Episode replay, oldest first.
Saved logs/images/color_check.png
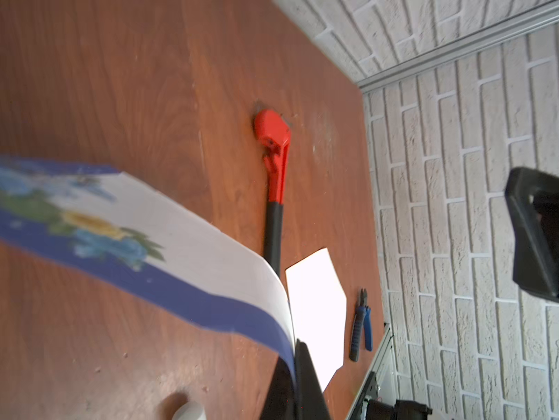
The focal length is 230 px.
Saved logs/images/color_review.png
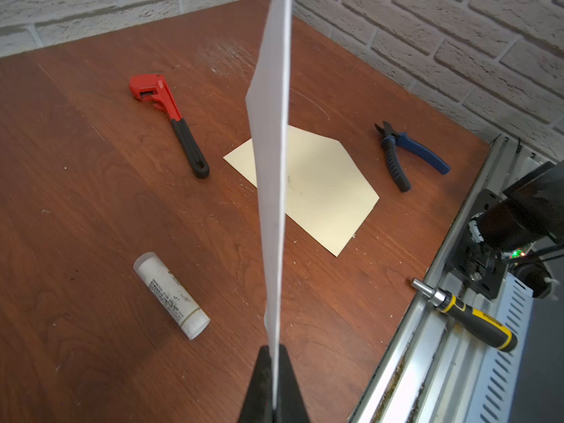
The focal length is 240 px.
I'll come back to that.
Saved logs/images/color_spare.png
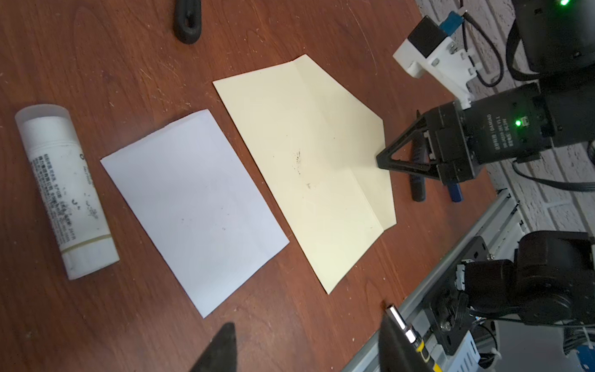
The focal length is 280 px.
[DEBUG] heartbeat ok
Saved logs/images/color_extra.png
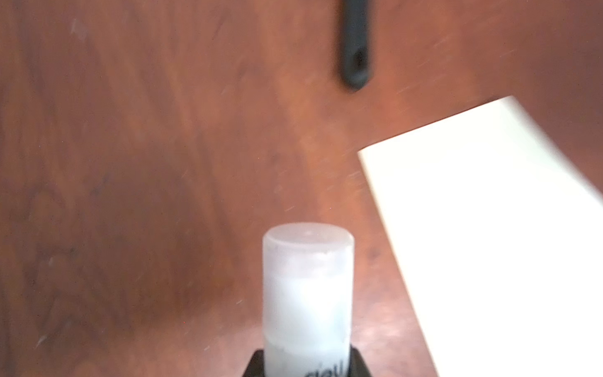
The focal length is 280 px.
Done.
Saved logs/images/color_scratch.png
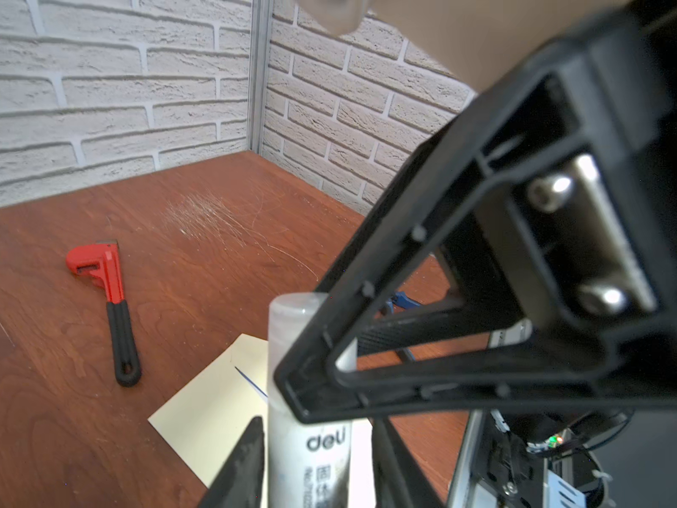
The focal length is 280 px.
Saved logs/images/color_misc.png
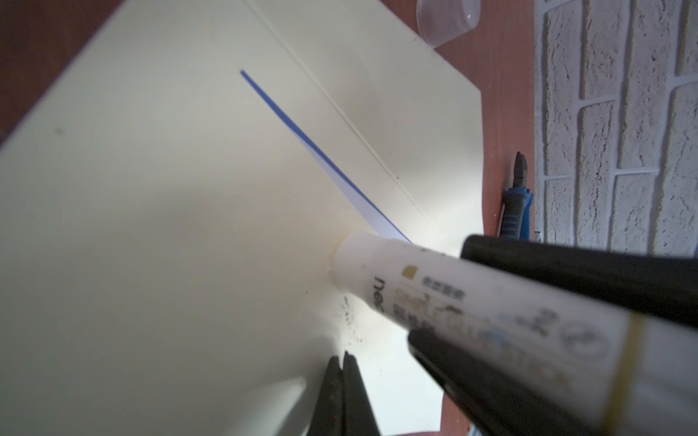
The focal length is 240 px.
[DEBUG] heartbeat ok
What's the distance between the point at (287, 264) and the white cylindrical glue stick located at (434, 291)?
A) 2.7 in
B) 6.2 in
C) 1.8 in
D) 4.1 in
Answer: C
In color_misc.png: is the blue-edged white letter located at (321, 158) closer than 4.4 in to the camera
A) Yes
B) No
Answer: A
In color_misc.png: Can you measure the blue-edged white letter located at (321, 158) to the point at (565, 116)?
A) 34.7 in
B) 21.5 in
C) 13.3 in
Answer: B
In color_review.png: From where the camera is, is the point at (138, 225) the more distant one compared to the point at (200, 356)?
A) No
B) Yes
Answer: B
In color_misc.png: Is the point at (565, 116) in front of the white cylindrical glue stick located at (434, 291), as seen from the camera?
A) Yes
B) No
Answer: B
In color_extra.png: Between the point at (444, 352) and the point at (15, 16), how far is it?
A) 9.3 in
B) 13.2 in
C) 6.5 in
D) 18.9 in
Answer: B
